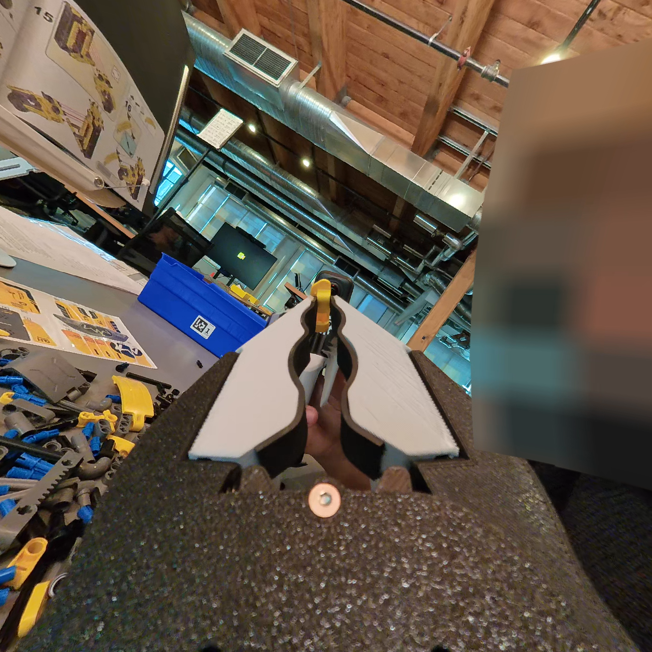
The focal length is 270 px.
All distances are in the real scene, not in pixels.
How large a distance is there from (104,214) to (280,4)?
9.468 ft

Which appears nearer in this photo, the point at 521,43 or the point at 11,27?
the point at 11,27

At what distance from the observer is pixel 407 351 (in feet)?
0.314

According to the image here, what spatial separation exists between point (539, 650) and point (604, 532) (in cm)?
24.4

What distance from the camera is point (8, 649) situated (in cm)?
9.1

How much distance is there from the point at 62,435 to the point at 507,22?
316.1 cm

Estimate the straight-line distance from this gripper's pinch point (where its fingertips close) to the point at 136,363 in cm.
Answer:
27.8

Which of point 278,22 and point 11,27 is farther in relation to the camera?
point 278,22

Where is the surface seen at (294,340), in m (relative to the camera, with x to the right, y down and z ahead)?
(-0.011, 0.005, 0.100)

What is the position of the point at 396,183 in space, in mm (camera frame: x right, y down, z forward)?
(711, -1433, 2759)

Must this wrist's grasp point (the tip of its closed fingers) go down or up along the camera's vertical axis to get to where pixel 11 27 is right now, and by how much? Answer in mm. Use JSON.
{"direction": "up", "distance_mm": 233}

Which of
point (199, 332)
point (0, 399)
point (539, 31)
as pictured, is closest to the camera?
point (0, 399)

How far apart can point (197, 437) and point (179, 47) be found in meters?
0.592

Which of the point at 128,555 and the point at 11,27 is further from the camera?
the point at 11,27

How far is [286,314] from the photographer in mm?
115

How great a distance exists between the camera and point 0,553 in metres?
0.105

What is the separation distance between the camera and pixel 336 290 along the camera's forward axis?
1.010 ft

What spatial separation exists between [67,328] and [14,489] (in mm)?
212

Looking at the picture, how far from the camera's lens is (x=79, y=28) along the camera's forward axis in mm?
266

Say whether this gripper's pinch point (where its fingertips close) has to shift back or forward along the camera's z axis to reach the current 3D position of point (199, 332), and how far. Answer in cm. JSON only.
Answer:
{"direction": "forward", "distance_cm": 38.0}

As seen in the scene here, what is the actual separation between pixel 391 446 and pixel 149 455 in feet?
0.185

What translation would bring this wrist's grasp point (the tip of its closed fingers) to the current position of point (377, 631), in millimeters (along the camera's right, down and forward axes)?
(7, 57, -115)

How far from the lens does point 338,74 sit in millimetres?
2935

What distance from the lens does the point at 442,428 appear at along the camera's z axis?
0.228 feet

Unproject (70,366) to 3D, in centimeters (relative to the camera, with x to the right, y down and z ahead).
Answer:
(-18.8, 3.0, 20.1)

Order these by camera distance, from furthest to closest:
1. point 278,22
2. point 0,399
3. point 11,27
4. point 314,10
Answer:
point 278,22 > point 314,10 > point 11,27 > point 0,399

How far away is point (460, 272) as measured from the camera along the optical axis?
3.021 metres
